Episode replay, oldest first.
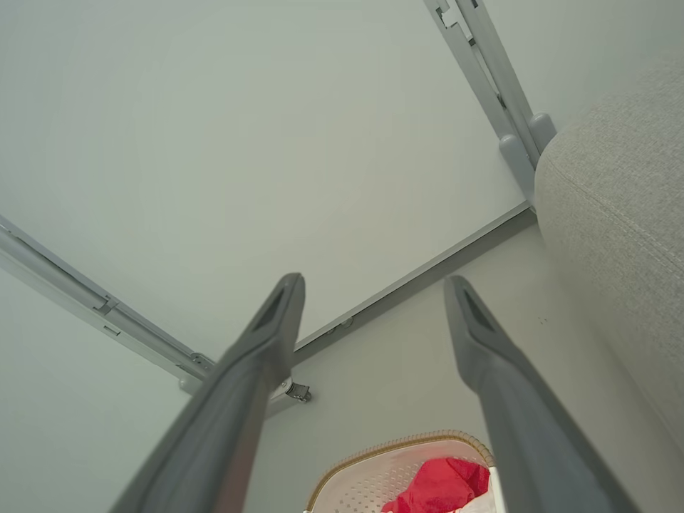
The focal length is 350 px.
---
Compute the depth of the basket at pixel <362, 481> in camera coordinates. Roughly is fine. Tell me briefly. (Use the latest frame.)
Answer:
The camera is 515 mm from the basket at pixel <362, 481>.
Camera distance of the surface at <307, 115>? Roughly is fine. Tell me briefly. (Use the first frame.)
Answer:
It's 673 mm away.
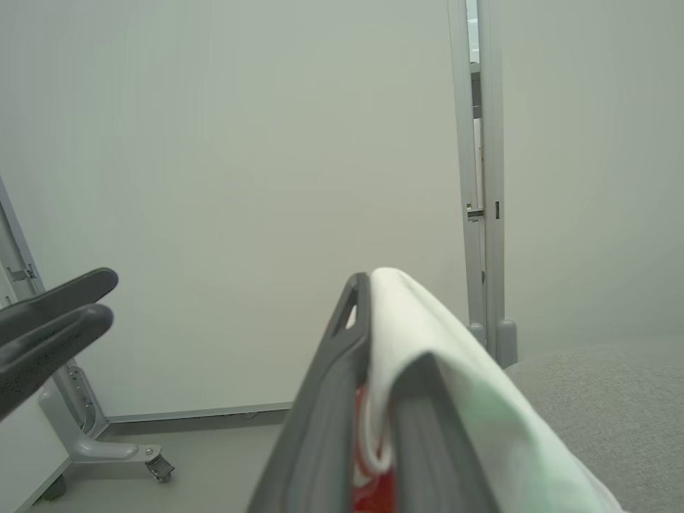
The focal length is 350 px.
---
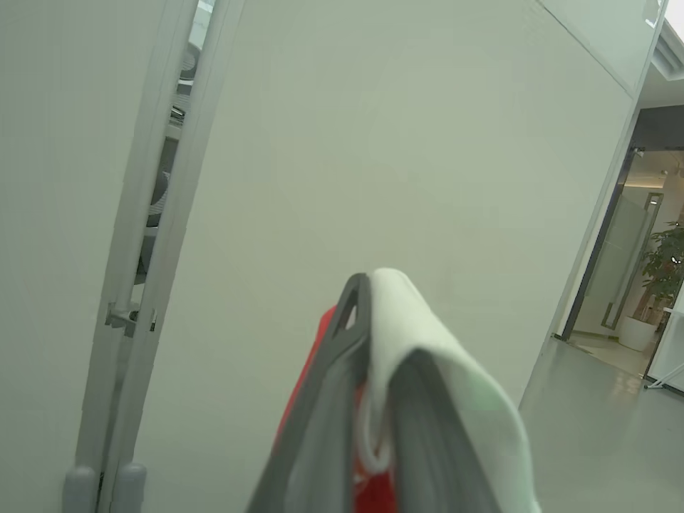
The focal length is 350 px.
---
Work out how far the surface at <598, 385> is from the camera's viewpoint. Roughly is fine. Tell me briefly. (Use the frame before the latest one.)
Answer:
355 mm.
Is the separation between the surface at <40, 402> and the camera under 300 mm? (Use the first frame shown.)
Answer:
no
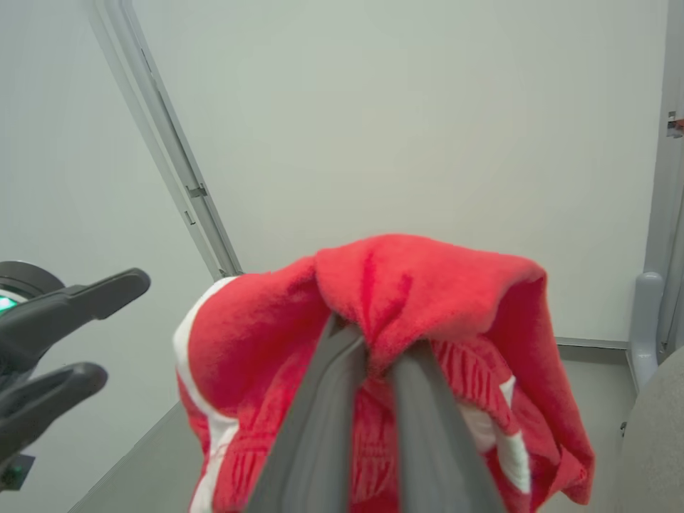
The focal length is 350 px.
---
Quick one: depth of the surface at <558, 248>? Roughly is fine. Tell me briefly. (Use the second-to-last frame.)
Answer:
The camera is 856 mm from the surface at <558, 248>.
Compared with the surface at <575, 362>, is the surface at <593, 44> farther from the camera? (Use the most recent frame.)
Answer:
no
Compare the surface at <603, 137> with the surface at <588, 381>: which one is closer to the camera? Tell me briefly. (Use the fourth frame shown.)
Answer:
Going with the surface at <603, 137>.
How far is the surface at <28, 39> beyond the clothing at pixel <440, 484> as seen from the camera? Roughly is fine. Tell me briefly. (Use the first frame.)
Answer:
The surface at <28, 39> is farther by 189 mm.
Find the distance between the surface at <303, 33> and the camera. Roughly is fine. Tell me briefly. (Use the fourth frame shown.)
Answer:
Roughly 631 mm from the viewpoint.
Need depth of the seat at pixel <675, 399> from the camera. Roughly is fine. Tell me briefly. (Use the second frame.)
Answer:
The seat at pixel <675, 399> sits about 307 mm away.
